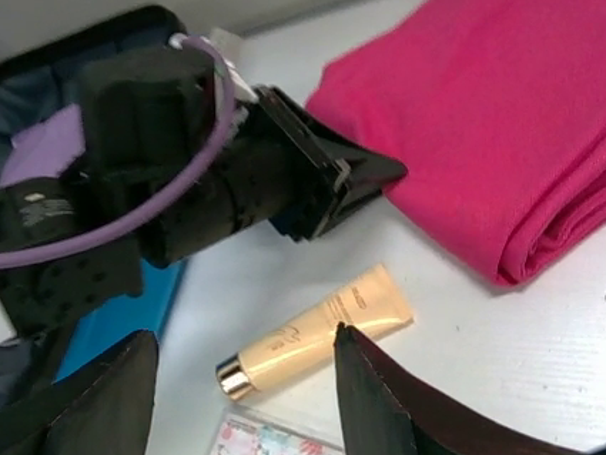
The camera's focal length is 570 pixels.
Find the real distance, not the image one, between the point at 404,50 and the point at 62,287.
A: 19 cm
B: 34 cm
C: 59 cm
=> B
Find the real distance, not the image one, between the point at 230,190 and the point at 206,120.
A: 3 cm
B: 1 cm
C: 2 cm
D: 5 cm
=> D
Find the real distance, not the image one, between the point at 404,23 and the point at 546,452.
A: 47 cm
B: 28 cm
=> A
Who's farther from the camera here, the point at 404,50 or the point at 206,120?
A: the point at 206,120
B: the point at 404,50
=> B
